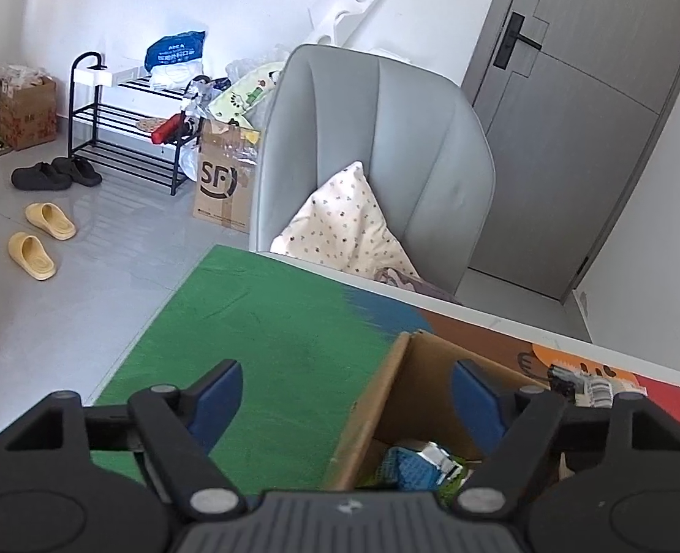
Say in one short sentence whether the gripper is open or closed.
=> The gripper is open.
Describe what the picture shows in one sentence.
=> A robot gripper is held over a colourful table with an open cardboard box on it, with a grey chair, a shoe rack, some footwear and a grey door in the background.
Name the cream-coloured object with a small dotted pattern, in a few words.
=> A cushion
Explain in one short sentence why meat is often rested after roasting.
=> Resting lets the juices redistribute so the meat stays moist when it is cut.
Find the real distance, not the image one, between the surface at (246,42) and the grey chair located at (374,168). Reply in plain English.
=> The straight-line distance between the surface at (246,42) and the grey chair located at (374,168) is 1.19 m.
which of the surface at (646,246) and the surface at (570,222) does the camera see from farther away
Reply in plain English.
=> When the surface at (646,246) and the surface at (570,222) are compared by camera distance, the farther is the surface at (570,222).
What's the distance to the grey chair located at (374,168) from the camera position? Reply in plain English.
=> The distance between the camera and the grey chair located at (374,168) comes out to 0.81 m.
